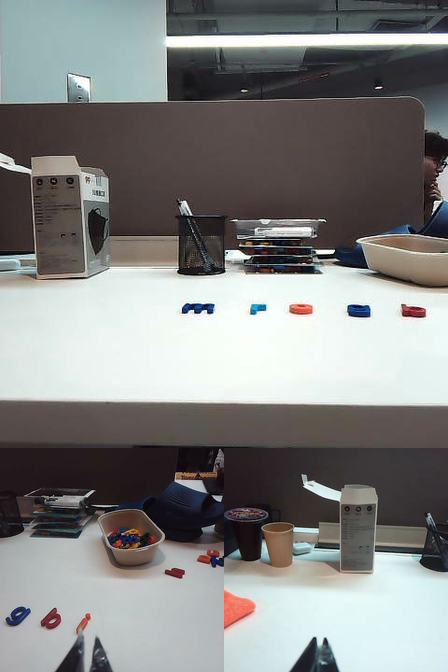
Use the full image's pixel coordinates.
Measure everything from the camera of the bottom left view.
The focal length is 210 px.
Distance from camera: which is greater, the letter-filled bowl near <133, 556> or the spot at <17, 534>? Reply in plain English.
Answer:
That would be the spot at <17, 534>.
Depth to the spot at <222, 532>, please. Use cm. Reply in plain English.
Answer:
I'd say 53.0 cm.
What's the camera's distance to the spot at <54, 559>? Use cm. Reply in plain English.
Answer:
It's roughly 45.1 cm from the lens.
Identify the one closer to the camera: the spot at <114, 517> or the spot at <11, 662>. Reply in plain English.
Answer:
The spot at <11, 662> is closer to the camera.
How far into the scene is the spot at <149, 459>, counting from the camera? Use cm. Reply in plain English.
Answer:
Around 62.2 cm.
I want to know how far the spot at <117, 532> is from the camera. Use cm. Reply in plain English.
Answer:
Its depth is about 52.5 cm.
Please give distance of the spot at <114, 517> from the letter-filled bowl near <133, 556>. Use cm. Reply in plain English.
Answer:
My estimate is 17.4 cm.
